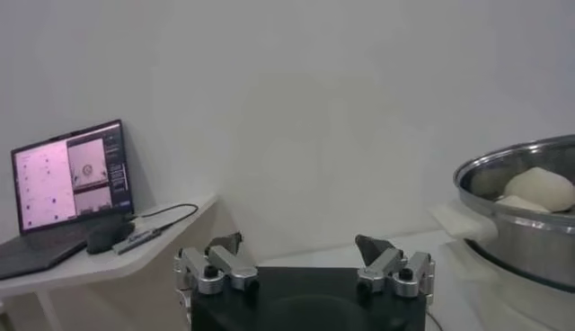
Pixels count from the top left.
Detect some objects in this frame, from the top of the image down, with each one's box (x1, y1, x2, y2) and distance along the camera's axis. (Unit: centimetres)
laptop: [0, 120, 134, 280], 79.5 cm
stainless steel steamer pot: [454, 135, 575, 292], 27.3 cm
white steamed bun: [505, 167, 575, 212], 38.9 cm
white steamed bun: [496, 195, 549, 212], 37.5 cm
black computer mouse: [86, 222, 135, 255], 54.3 cm

